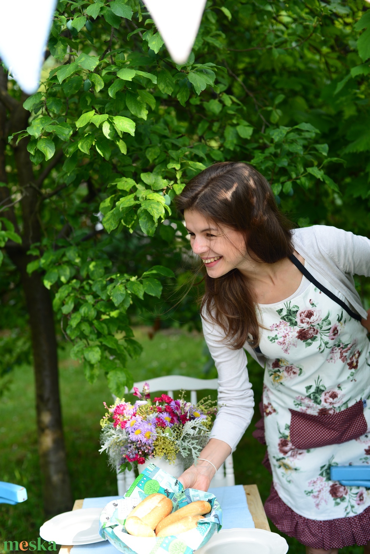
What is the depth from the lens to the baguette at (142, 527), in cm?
110.9
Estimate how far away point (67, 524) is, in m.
1.48
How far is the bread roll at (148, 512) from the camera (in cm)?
117.1
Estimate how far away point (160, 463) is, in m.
1.44
